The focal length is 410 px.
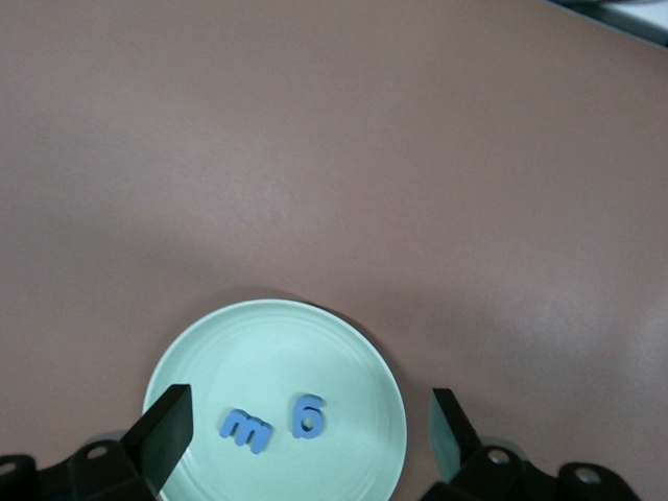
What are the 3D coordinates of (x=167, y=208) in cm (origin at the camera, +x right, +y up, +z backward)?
(-13.9, 3.8, -33.0)

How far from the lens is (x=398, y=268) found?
0.323m

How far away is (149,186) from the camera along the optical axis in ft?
1.083

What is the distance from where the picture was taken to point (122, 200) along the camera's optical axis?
33.1 cm

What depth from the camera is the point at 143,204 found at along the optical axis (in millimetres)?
330

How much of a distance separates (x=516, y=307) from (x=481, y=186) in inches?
3.93

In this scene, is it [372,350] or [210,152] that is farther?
[210,152]

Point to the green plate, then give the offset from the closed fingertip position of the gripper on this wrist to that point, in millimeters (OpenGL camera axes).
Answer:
[313,325], offset (-8, 8, -152)

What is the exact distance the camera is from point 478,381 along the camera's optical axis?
0.322 meters

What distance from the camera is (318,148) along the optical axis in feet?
1.065

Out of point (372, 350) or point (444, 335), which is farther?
point (444, 335)

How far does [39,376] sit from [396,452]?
0.299 m

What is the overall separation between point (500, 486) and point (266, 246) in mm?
259

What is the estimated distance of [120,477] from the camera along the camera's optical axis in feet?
0.313

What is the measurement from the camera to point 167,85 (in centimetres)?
32.9

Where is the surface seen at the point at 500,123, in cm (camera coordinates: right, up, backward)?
(12.9, 10.4, -31.9)

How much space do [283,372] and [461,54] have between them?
29.0 centimetres
